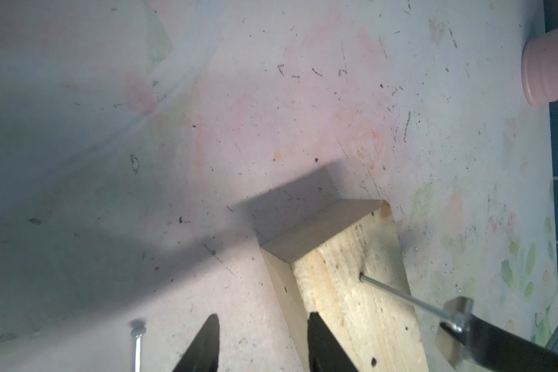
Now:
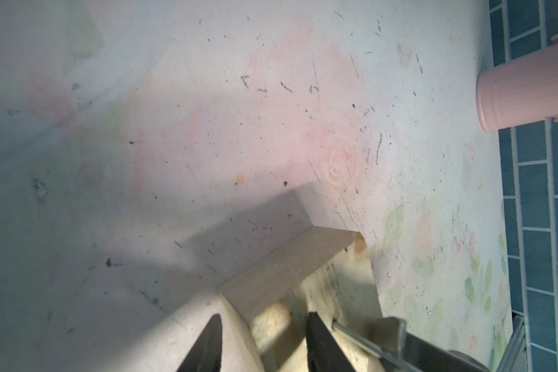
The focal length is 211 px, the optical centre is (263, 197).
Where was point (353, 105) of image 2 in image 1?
[381, 86]
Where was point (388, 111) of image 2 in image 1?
[417, 90]
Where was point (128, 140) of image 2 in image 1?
[192, 124]
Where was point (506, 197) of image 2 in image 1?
[556, 177]
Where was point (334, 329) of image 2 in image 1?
[361, 280]
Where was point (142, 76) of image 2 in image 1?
[200, 71]
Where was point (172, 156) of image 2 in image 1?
[224, 136]
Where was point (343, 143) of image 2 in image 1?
[371, 122]
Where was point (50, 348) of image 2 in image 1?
[144, 280]
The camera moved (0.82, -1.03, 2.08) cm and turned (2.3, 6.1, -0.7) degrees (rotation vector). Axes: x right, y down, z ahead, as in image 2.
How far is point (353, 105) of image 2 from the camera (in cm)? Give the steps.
Match in image 1: (381, 86)
Lens distortion: small, but non-square pixels can throw off triangulation
Estimated depth ≈ 17.3 cm
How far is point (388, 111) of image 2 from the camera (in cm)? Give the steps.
Match in image 1: (417, 90)
Lens distortion: small, but non-square pixels can throw off triangulation
Estimated depth ≈ 19.9 cm
